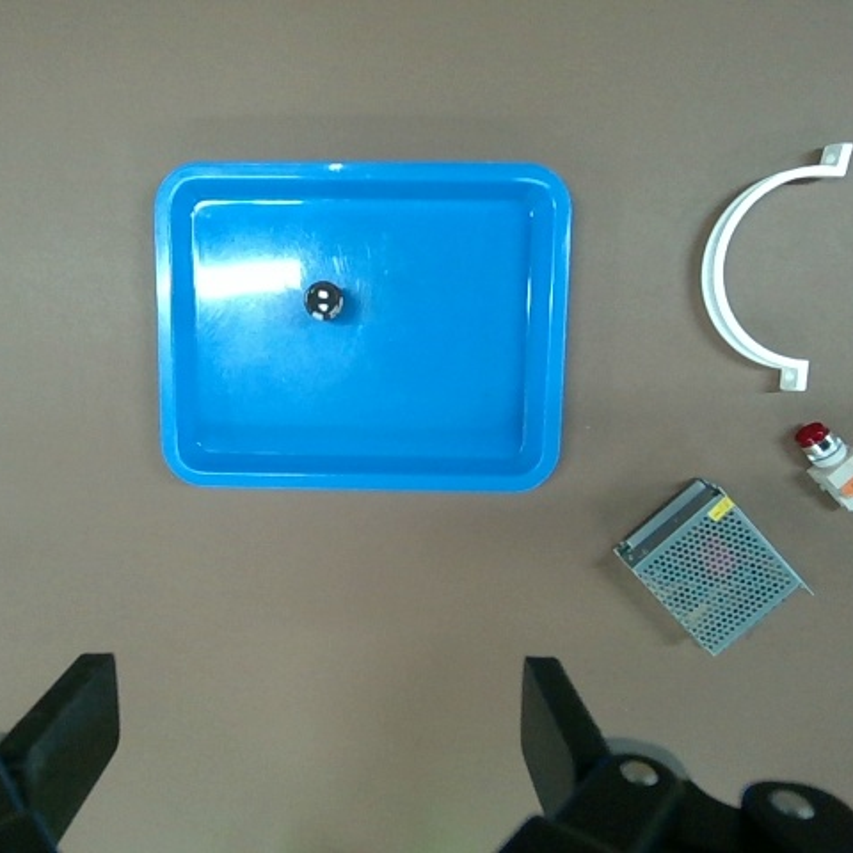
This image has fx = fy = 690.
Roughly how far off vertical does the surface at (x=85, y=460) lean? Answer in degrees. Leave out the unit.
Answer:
90
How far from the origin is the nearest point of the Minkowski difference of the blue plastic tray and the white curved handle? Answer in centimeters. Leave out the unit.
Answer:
11
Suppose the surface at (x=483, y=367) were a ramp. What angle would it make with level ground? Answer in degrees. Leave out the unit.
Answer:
0
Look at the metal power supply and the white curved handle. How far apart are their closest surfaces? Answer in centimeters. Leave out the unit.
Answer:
10
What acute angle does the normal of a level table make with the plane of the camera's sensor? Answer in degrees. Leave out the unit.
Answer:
81
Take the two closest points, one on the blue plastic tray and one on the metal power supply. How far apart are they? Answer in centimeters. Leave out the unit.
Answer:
9
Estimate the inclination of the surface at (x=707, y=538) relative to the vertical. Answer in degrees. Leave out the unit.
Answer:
87
